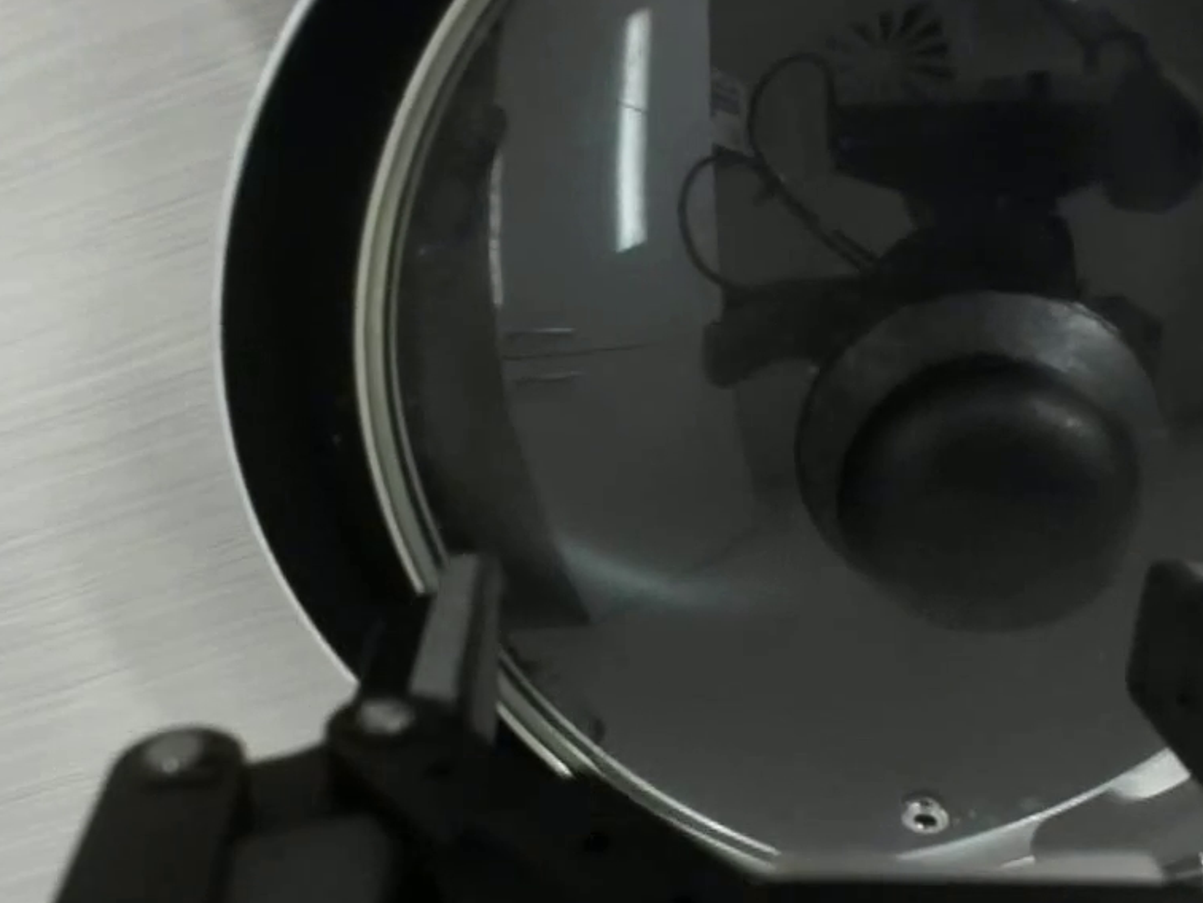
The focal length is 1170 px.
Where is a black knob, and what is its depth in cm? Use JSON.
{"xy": [990, 483], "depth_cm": 17.6}
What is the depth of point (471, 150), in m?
0.23
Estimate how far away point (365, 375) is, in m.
0.24
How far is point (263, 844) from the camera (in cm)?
10.7
